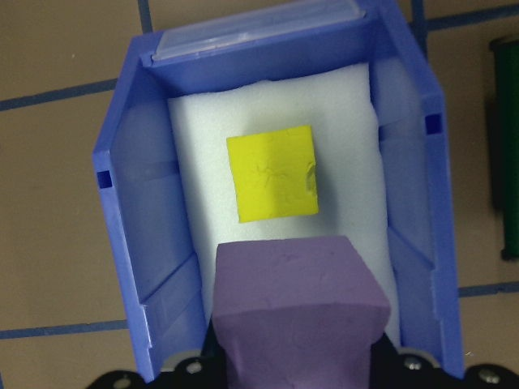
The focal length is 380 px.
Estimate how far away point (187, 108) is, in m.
0.32
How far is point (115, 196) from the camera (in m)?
0.23
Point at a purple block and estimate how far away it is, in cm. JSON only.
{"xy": [302, 311], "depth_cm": 11.5}
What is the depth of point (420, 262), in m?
0.24
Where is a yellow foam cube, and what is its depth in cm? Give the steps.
Position in the image: (272, 164)
Endpoints: (268, 132), (279, 216)
Apparent size = √((279 - 268)² + (216 - 132)²) = 85 px
Real size ≈ 5.9 cm
Distance from the camera = focal length × real size / apparent size = 380 × 5.9 / 85 = 26.4 cm
